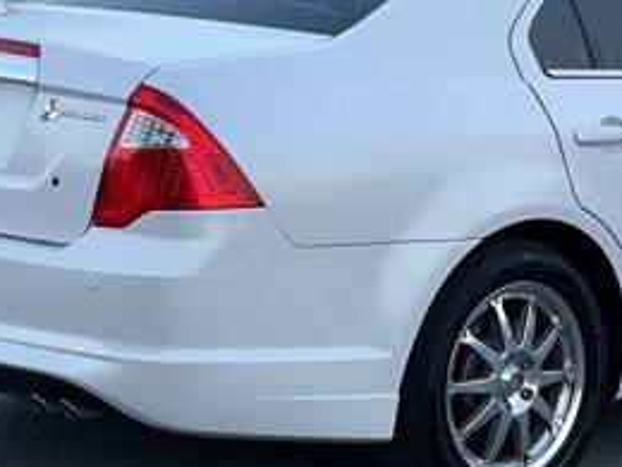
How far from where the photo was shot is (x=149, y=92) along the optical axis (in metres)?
5.30

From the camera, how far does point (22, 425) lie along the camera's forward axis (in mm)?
6630

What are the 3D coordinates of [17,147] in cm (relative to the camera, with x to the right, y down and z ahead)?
(-69, -20, 548)

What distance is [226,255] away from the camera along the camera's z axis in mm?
5238

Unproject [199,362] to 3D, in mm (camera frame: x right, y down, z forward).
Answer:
(-251, 292, 5259)

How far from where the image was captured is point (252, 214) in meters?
5.25

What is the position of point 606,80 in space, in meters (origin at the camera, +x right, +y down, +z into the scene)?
(0.77, -0.40, 5.99)

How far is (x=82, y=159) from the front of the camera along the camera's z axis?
535 cm

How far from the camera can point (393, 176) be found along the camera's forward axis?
5421mm

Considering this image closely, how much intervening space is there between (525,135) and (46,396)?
133 cm

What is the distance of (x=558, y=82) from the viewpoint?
587 centimetres

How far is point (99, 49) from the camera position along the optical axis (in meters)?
5.50

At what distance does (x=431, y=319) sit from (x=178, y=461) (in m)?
1.05

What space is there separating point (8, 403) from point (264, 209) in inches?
72.2

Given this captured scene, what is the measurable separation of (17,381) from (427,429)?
99cm

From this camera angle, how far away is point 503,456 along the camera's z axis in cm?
586

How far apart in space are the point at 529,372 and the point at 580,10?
3.21 ft
